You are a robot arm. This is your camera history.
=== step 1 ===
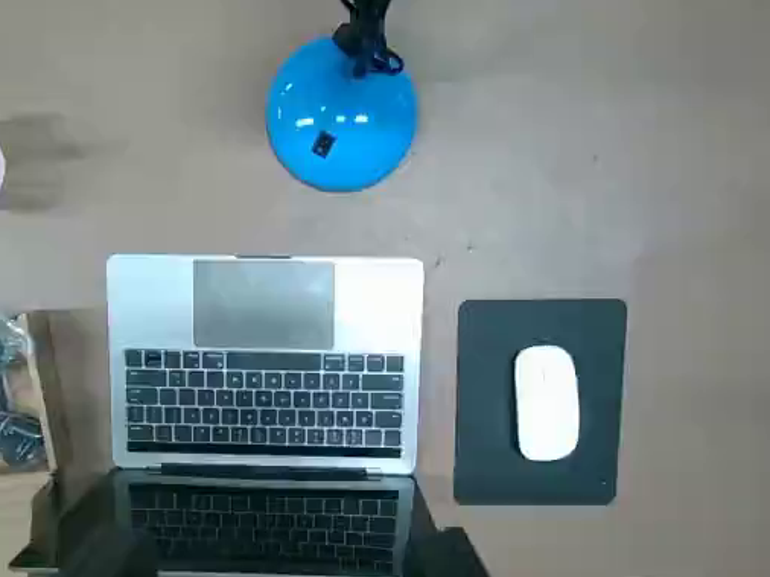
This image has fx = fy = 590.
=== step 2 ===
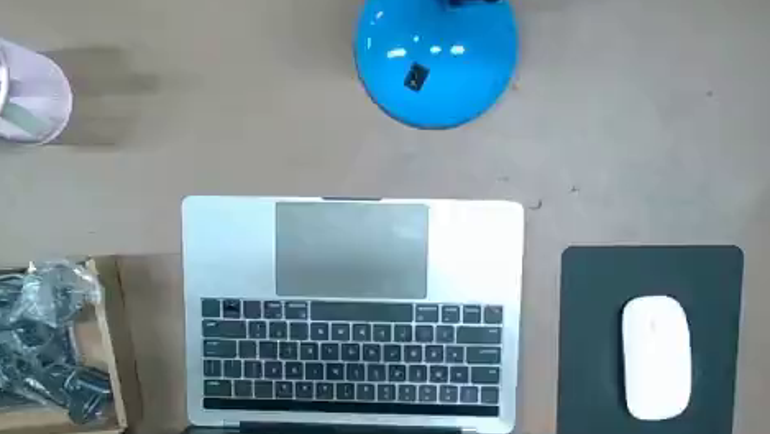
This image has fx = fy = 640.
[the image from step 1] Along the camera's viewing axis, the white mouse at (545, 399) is 55.5 centimeters out.
